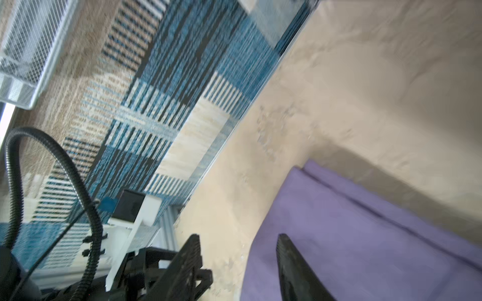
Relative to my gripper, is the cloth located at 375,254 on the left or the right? Right.
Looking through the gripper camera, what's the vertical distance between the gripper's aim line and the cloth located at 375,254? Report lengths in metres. Down by 0.108 m.
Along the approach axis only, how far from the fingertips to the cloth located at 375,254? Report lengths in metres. 0.068 m.
